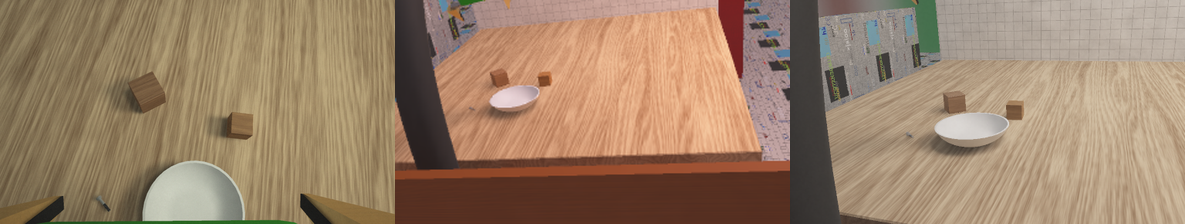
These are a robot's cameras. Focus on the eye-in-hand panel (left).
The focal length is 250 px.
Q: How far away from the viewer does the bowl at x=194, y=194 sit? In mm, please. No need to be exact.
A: 337 millimetres.
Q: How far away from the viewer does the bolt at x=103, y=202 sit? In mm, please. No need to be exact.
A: 321 millimetres.
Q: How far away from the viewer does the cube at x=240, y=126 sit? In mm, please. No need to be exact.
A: 346 millimetres.
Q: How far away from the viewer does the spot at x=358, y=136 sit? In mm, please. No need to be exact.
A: 393 millimetres.
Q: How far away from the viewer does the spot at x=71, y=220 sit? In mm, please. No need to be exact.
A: 317 millimetres.
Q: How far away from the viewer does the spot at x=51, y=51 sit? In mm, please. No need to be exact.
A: 387 millimetres.
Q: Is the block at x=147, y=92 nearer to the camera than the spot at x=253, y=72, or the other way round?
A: The block at x=147, y=92.
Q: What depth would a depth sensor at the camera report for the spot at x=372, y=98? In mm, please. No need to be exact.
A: 416 millimetres.
